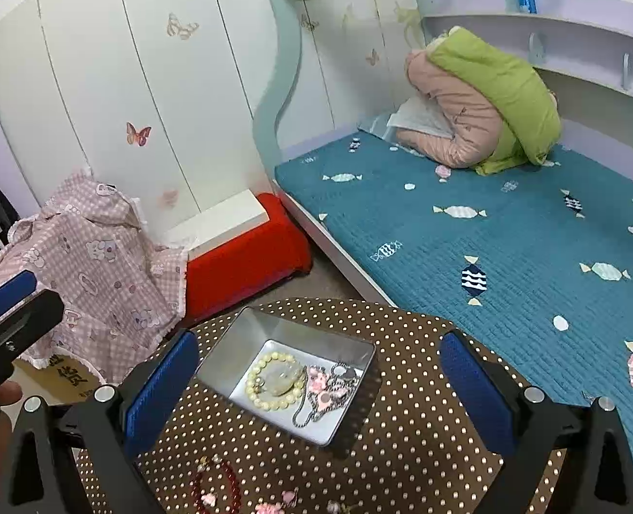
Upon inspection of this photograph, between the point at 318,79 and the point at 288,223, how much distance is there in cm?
74.6

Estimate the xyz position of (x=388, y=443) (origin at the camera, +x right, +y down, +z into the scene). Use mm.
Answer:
(63, 166, 223)

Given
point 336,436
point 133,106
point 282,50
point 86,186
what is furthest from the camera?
point 282,50

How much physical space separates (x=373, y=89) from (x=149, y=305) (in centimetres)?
150.9

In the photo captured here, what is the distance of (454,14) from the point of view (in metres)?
1.033

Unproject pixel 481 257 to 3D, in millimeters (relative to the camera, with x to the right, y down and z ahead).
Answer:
(435, 4, 708)

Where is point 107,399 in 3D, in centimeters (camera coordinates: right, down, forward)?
(-5.8, 4.0, 6.1)

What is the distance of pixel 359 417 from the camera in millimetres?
225

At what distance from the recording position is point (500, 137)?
87.0 centimetres

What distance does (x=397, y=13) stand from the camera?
3.979ft

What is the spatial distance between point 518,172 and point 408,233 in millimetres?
582

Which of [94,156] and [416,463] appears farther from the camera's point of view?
[94,156]

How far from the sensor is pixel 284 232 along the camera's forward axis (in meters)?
1.258

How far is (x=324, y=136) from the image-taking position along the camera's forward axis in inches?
57.88

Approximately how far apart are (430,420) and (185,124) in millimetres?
1379

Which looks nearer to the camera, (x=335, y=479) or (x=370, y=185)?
(x=335, y=479)

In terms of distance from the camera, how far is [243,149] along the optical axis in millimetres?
1343

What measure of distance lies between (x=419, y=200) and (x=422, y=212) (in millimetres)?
72

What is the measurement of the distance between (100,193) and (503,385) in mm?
1229

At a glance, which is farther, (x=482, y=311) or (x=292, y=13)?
(x=292, y=13)

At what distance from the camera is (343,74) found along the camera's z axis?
4.340ft

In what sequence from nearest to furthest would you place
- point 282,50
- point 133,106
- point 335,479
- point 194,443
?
point 335,479, point 194,443, point 133,106, point 282,50

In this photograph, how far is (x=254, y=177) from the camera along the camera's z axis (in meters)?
1.444
